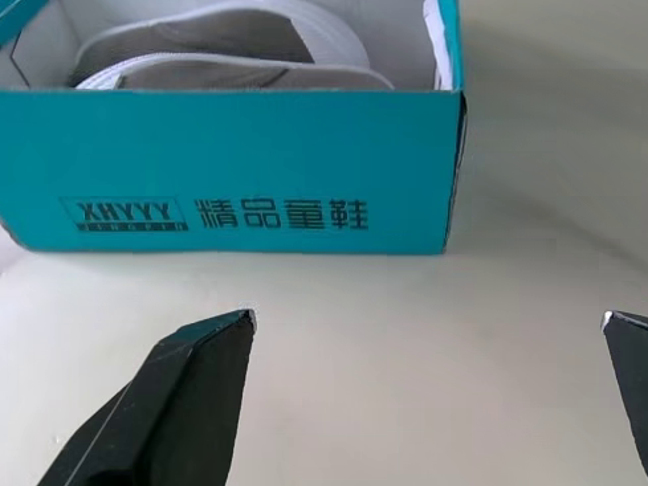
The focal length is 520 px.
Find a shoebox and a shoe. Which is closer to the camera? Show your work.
Shoebox: pixel (82, 170), depth ≈ 21.7 cm
Shoe: pixel (317, 44), depth ≈ 27.2 cm
Comparison: 21.7 < 27.2
Closer to the camera: shoebox
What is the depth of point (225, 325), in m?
0.088
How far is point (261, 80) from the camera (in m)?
0.245
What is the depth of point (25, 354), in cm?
22.9
